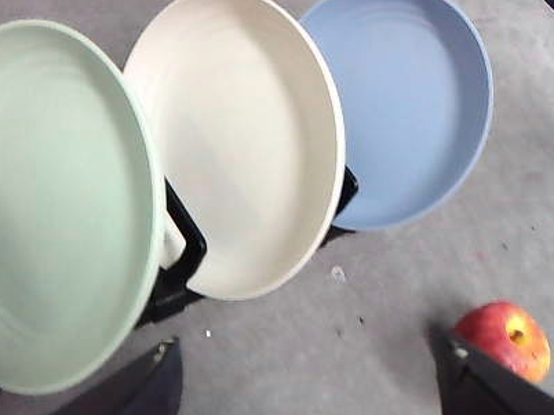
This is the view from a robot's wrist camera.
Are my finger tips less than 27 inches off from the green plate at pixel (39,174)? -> Yes.
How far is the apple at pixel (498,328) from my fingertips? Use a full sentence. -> The gap from the gripper tips to the apple at pixel (498,328) is around 373 millimetres.
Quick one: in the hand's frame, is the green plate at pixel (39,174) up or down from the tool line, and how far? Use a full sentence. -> The up/down offset of the green plate at pixel (39,174) from the tool axis, in gripper coordinates, is 28 millimetres down.
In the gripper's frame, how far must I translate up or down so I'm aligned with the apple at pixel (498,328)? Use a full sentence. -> For the arm to point straight at the apple at pixel (498,328), its up/down shift in the gripper's frame is 165 millimetres down.
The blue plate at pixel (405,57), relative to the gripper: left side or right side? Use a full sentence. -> From the hand's current position, the blue plate at pixel (405,57) is to the right.
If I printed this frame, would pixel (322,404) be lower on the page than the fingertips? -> Yes.
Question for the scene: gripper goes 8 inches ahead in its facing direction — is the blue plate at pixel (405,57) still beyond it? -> Yes.
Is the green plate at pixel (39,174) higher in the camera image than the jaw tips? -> Yes.
